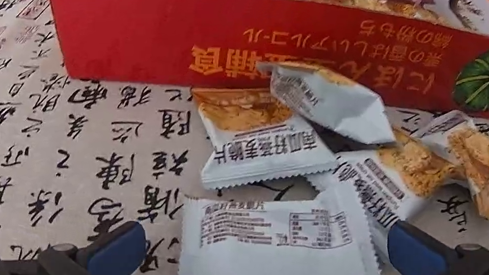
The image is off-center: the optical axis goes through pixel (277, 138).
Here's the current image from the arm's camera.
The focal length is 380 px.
Give the 3D coordinates of the white pumpkin-crisp packet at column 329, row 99 relative to the camera origin, in millimetres, with the axis convention x right, y down, z forward.
(28, -14, 170)
